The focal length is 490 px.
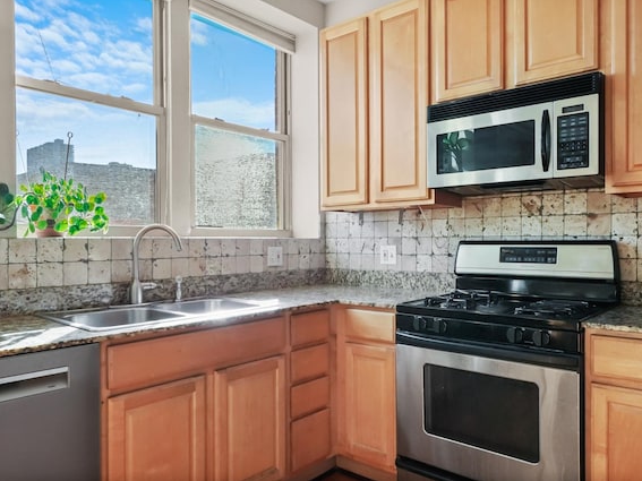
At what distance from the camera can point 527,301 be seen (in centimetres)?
224

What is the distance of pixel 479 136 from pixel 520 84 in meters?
0.27

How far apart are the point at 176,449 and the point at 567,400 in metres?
1.41

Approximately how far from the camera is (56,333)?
1.60 metres

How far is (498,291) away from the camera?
241 cm

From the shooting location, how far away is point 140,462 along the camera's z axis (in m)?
1.67

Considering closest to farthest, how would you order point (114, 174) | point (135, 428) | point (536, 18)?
point (135, 428) < point (536, 18) < point (114, 174)

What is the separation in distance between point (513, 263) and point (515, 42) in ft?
3.29

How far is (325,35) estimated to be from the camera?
9.27 ft

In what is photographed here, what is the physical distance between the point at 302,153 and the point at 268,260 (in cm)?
82

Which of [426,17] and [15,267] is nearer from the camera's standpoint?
[15,267]

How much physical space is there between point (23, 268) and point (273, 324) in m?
1.01

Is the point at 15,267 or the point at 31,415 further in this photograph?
the point at 15,267

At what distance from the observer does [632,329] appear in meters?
1.61

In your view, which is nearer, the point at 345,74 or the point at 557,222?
the point at 557,222

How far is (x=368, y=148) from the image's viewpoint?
2.65 metres

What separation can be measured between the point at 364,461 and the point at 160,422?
3.54ft

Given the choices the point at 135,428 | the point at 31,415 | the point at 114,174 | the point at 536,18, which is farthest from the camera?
the point at 114,174

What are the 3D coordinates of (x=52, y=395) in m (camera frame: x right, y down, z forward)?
(-0.78, 0.45, 1.45)

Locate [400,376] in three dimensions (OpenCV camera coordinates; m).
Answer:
(0.35, 0.60, 2.17)

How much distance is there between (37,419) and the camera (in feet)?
4.65

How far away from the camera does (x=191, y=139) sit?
2715mm

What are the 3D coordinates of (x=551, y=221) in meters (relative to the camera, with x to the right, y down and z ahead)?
(1.09, -0.09, 2.30)
